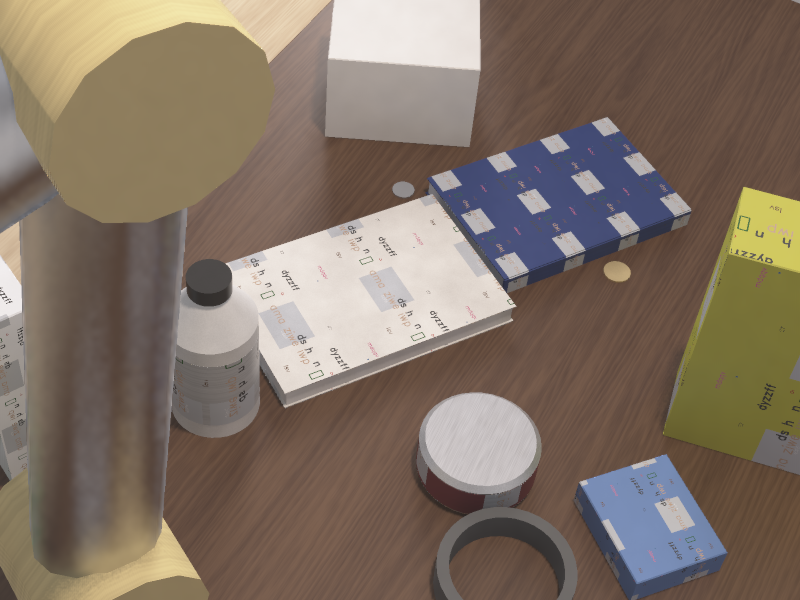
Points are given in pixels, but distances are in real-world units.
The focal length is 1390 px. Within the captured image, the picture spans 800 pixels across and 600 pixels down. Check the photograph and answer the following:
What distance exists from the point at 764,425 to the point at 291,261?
14.65 inches

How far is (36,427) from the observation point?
660 millimetres

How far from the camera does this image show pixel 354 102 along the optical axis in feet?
3.816

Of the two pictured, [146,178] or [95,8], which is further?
[146,178]

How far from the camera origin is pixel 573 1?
1.342 meters

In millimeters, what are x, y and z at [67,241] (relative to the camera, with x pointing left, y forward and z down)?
(134, 559, -23)

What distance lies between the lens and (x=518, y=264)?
3.571ft

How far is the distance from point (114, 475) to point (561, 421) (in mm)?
428

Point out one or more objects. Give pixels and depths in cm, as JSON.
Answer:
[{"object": "book", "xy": [367, 298], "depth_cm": 105.5}, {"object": "bottle", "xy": [216, 354], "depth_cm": 91.3}]

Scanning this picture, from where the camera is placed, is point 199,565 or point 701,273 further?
point 701,273

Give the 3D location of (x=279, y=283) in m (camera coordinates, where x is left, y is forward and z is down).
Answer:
(0.092, 1.058, -0.013)

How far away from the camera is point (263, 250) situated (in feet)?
3.621

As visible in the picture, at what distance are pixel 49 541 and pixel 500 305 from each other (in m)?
0.445

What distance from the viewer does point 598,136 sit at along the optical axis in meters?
1.192

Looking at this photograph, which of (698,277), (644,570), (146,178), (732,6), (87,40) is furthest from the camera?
(732,6)

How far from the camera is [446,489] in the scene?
3.086 feet

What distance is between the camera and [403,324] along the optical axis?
3.413 feet

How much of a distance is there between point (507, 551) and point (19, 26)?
559mm
